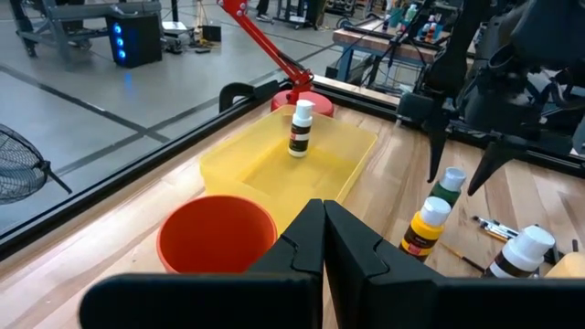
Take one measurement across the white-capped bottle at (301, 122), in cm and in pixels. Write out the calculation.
Physical size: about 10.2 cm
Edges: (297, 157), (305, 100)
Size in the image = sqrt((305 - 297)^2 + (157 - 100)^2) = 58 px
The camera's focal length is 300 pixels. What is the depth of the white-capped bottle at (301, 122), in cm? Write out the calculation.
Depth = focal length * physical size / size in the image = 300 * 10.2 / 58 = 52.8 cm
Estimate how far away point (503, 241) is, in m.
0.426
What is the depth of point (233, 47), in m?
4.149
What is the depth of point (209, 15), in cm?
488.0
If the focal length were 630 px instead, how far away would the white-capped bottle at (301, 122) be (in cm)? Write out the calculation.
Depth = focal length * physical size / size in the image = 630 * 10.2 / 58 = 110.8 cm
